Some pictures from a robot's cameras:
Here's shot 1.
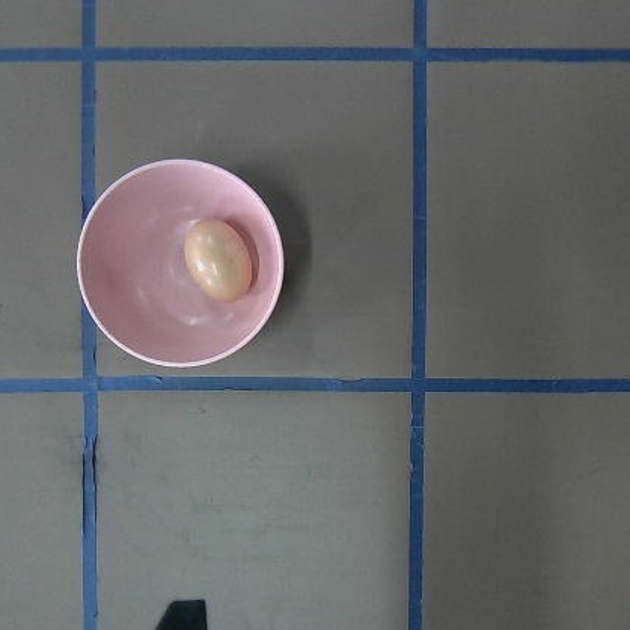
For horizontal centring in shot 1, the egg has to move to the right.
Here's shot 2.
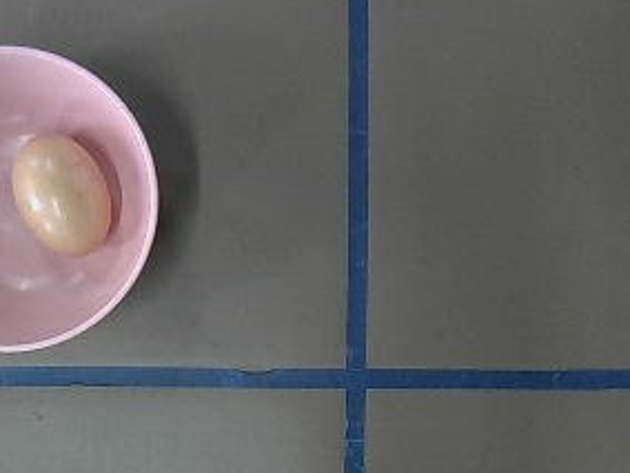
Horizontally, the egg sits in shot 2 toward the left.
